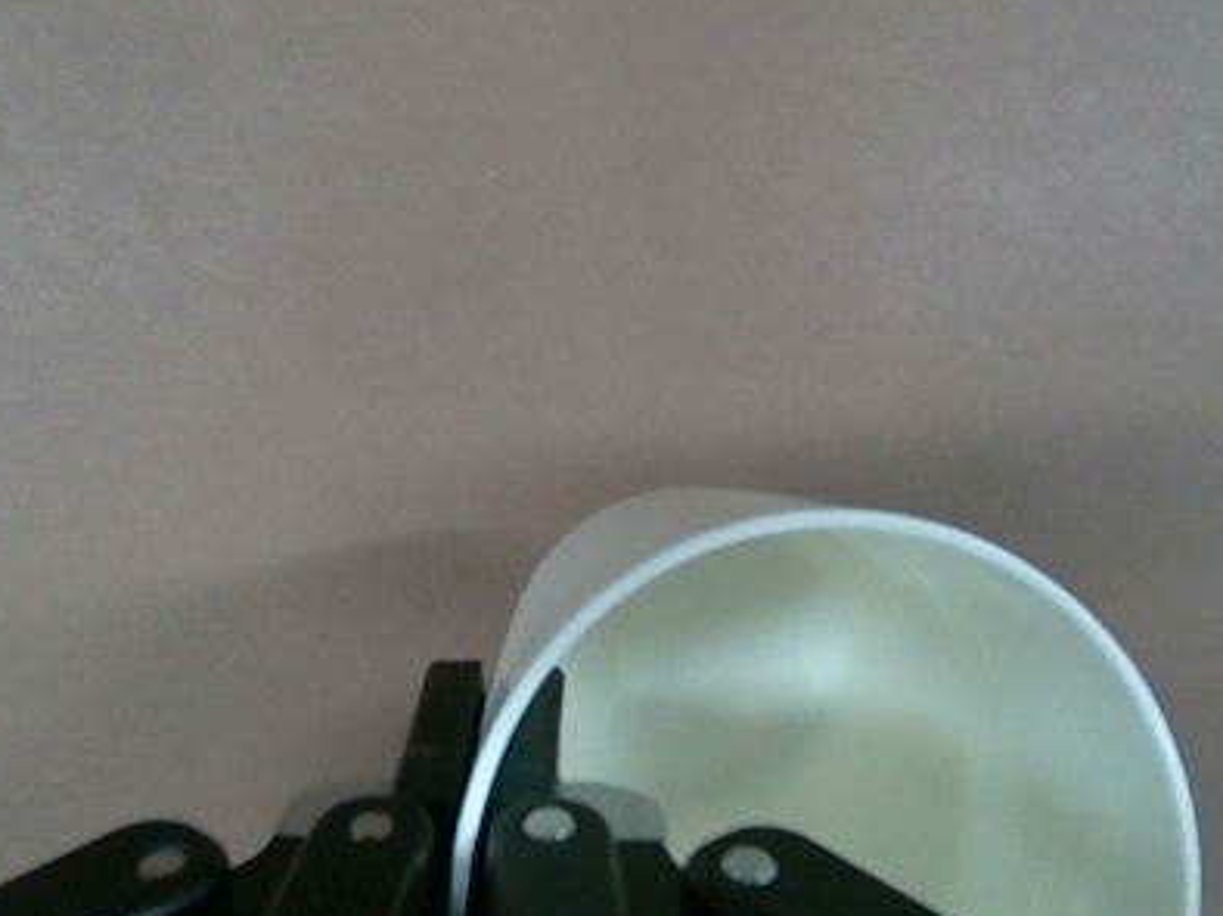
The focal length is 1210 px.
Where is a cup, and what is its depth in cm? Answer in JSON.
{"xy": [842, 675], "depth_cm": 18.9}
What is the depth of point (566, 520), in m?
0.252
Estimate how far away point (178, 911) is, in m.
0.107
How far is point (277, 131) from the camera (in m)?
0.249
